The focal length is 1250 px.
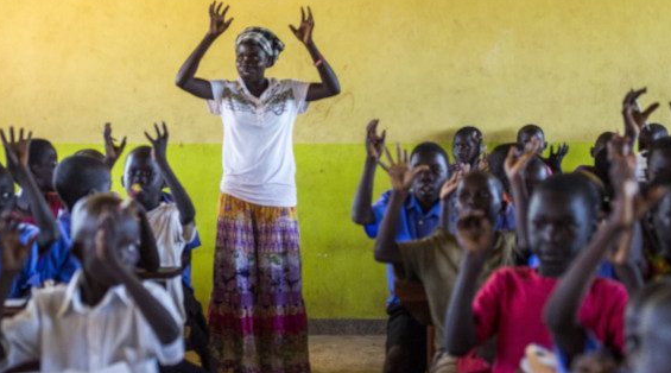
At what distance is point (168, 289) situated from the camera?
3.56m

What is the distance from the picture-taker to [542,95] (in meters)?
7.12

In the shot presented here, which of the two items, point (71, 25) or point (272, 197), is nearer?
point (272, 197)

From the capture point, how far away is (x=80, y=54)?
705cm

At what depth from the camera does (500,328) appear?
296cm

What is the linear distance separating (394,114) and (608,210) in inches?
117

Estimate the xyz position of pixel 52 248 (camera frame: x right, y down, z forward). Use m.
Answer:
(-0.95, 0.21, 4.15)

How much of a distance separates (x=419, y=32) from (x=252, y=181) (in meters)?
1.76

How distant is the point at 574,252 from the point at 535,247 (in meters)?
0.10

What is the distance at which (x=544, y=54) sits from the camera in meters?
7.11

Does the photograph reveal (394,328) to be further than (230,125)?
No

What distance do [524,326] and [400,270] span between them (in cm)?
122

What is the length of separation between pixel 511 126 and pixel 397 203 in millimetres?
3434

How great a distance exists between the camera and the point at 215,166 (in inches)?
278

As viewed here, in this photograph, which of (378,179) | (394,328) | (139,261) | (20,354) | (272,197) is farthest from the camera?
(378,179)

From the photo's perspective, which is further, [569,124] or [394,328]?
[569,124]

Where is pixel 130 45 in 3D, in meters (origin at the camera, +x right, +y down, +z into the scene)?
(-1.17, -0.80, 7.04)

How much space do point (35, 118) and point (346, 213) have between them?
1865 millimetres

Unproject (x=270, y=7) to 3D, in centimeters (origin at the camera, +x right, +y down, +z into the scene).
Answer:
(-37, -100, 699)

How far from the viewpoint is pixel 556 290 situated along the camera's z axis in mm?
2628

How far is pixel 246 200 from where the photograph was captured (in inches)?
228

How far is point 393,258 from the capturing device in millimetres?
3940

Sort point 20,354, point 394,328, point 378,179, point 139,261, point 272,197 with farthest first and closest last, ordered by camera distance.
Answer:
point 378,179
point 272,197
point 394,328
point 139,261
point 20,354
